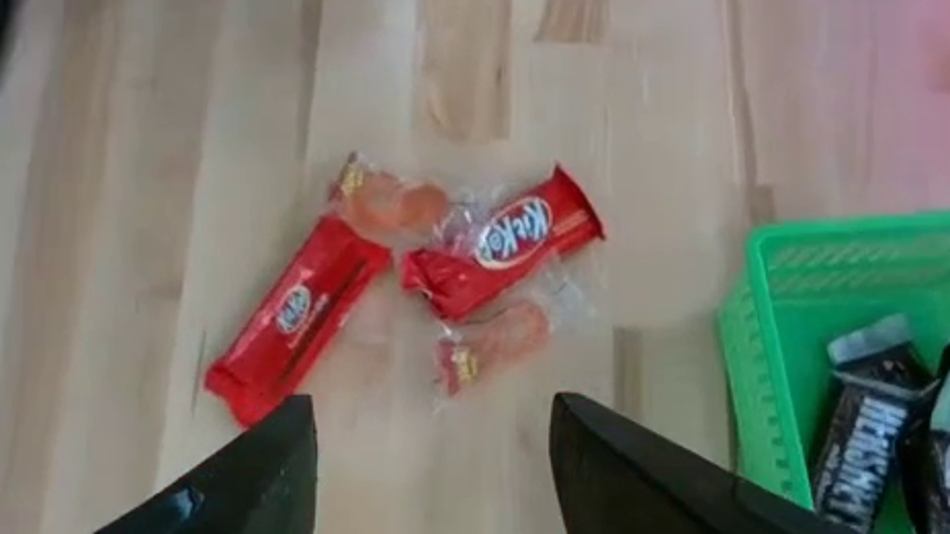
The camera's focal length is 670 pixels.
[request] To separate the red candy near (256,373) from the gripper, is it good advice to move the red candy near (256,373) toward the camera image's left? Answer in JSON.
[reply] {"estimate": "yes"}
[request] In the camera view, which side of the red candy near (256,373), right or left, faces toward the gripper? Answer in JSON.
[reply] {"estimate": "right"}
